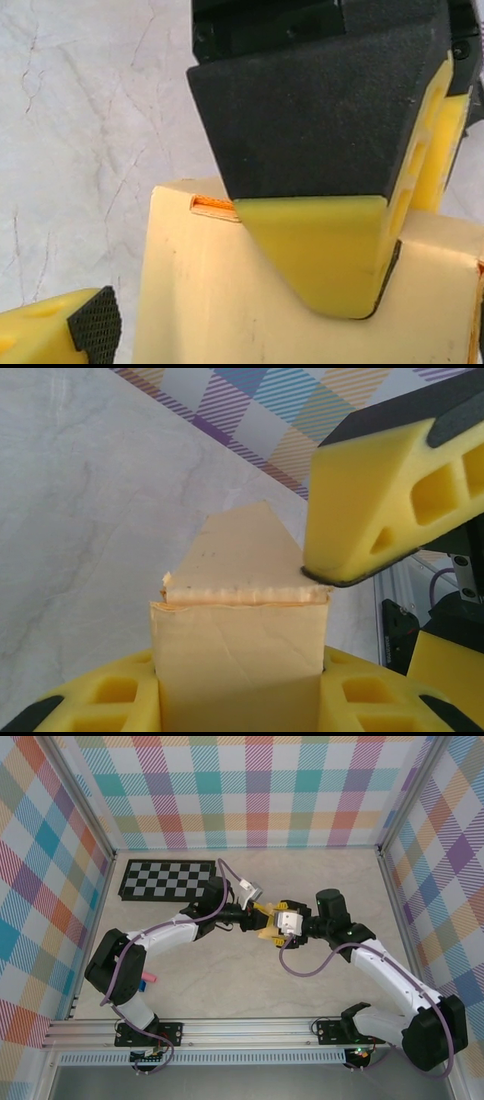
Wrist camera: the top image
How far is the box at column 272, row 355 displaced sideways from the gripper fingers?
left by 0.6 cm
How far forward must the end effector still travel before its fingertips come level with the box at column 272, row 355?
about 1.1 cm
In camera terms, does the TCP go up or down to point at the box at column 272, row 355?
down
